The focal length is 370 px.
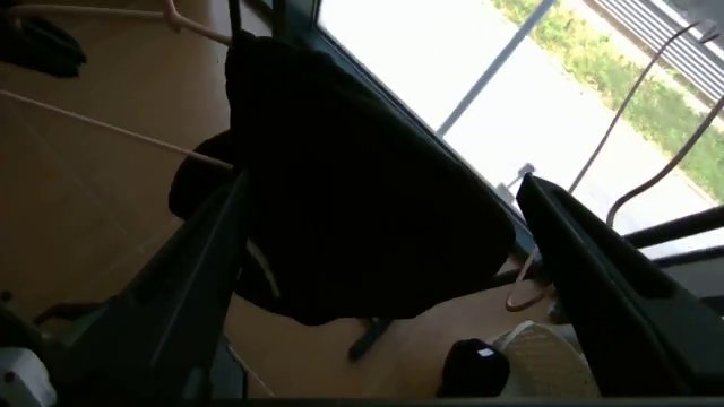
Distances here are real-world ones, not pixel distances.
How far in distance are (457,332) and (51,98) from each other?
1583mm

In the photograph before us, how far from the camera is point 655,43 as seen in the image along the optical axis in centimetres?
89.1

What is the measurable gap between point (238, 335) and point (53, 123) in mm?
916

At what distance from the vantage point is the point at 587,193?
130.7cm

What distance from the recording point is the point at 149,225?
3.759ft

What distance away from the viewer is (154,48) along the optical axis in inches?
52.78

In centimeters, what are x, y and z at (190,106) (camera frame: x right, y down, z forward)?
(-60.9, -35.1, 130.9)

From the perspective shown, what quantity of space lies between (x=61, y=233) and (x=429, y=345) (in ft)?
3.934

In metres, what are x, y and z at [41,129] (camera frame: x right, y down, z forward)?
(-1.026, -0.241, 1.159)

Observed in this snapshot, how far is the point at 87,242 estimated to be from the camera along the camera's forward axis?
1090 mm

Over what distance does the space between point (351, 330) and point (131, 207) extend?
31.60 inches

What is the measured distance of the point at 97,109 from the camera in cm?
121.9

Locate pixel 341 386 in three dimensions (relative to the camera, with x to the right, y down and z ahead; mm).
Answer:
(-58, 560, 1119)

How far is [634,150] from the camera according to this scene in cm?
111.3

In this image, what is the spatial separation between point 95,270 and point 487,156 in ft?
4.704

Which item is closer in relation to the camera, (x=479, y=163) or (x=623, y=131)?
(x=623, y=131)

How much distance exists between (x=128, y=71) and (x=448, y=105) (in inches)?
46.90

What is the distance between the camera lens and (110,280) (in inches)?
42.18

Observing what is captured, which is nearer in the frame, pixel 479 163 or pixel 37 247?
pixel 37 247

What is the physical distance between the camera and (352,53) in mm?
1565

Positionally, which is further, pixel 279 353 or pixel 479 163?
pixel 479 163
